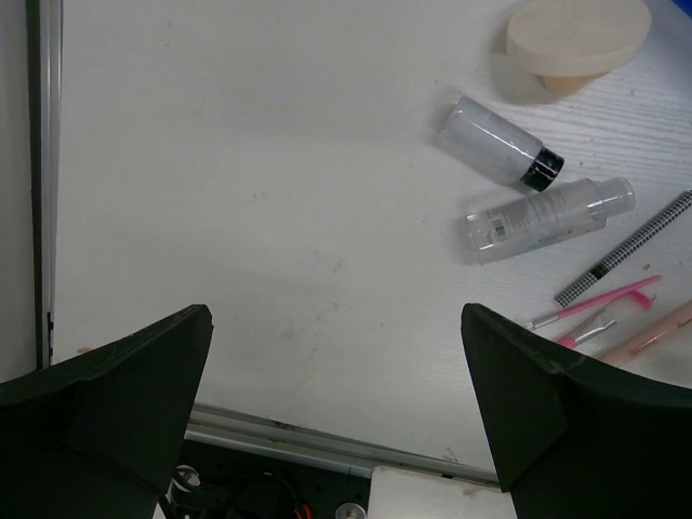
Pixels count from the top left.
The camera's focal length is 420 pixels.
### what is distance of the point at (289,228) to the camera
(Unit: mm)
Roughly 377 mm

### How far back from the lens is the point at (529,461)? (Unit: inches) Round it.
Roughly 4 in

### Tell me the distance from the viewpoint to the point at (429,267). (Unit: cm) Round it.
Roughly 36 cm

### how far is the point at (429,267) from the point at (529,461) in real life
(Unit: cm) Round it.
Roughly 27 cm

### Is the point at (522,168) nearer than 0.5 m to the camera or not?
Yes

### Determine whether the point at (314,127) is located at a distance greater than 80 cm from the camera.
No

